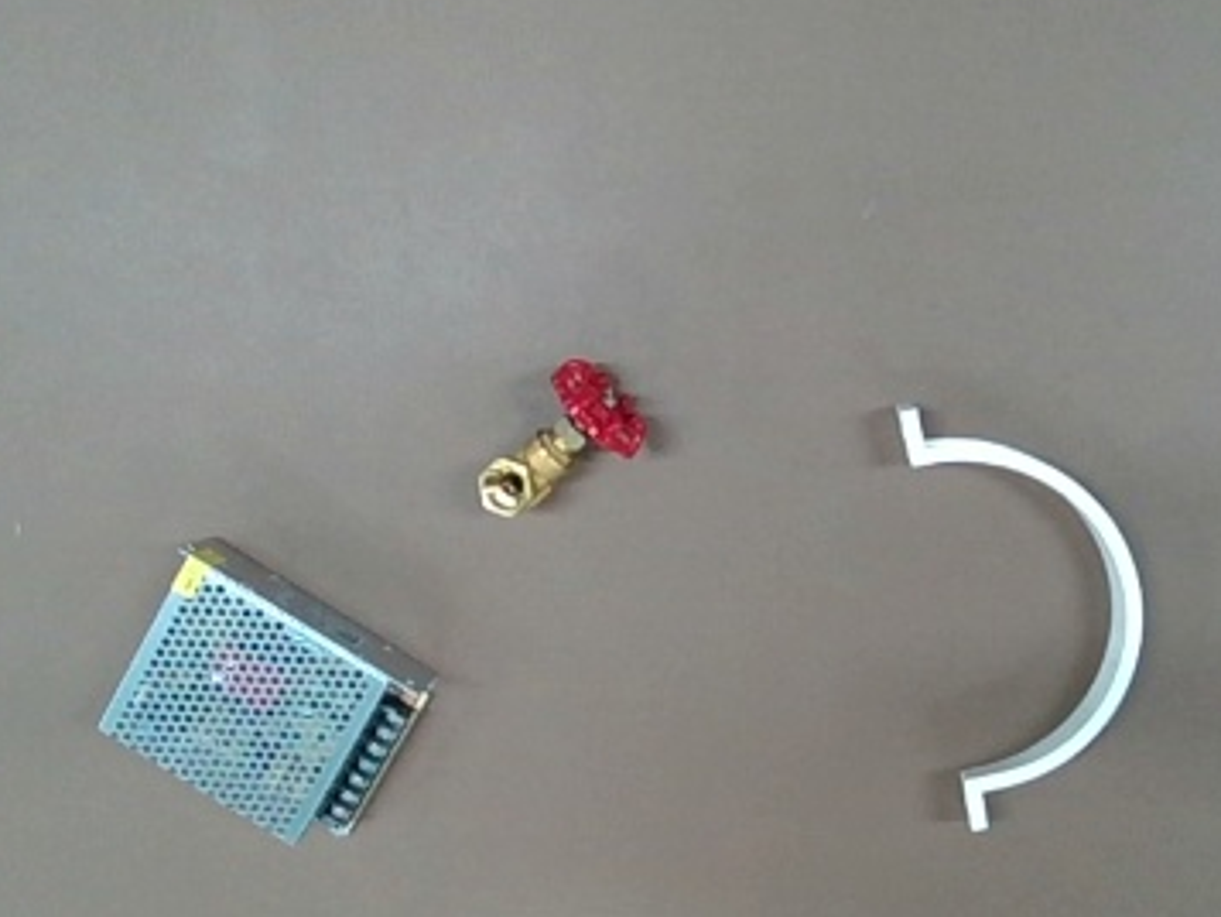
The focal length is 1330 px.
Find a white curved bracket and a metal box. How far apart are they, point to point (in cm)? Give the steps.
White curved bracket: pixel (925, 453), depth ~ 58.7 cm
Metal box: pixel (258, 692), depth ~ 62.1 cm
Offset in the image plane ~ 32.5 cm
Depth offset = 62.1 - 58.7 = 3.4 cm
Total distance = sqrt(offset in the image plane**2 + depth offset**2) = sqrt(32.5**2 + 3.4**2) = 32.7 cm
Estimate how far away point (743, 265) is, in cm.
60.1
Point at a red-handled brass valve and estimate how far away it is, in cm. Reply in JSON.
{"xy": [600, 412], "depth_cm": 57.4}
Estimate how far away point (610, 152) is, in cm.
59.6
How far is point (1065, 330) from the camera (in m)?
0.59
